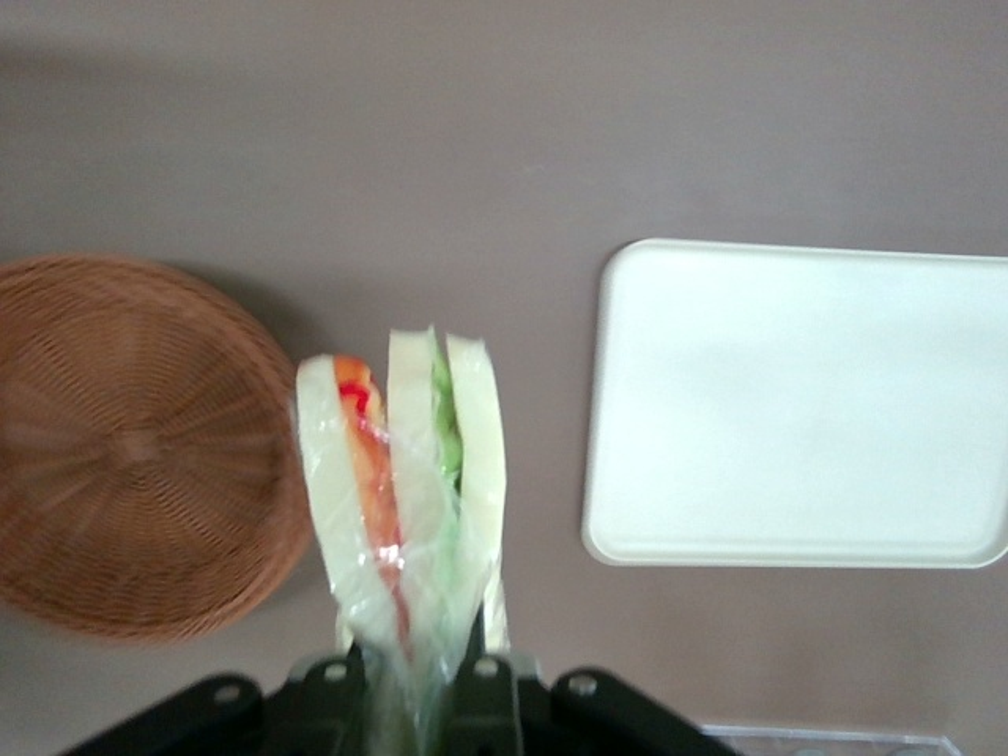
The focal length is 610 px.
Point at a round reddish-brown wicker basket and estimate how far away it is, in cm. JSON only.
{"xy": [155, 518], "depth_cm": 48.3}
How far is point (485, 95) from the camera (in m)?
0.434
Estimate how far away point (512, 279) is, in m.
0.465
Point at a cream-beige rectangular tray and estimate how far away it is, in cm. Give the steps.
Pixel: (799, 410)
Edges: (795, 564), (798, 249)
Span in pixels = √((798 − 795)² + (564 − 249)²) = 315 px
Real span ≈ 26.8 cm
Distance = focal length × real span ÷ span in pixels = 610 × 26.8 ÷ 315 = 51.9 cm
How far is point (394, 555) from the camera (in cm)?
12.8
